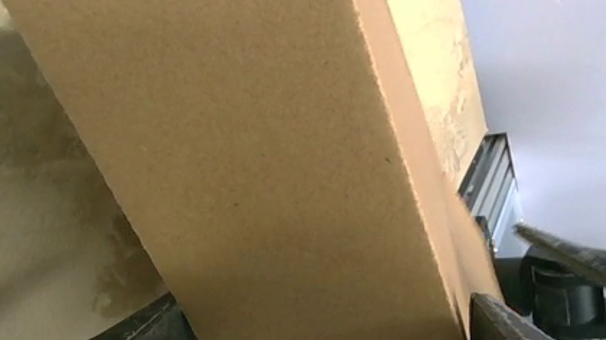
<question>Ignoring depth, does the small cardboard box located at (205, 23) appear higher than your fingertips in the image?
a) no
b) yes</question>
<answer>b)</answer>
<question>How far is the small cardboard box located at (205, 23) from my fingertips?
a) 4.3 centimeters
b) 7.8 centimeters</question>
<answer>b)</answer>
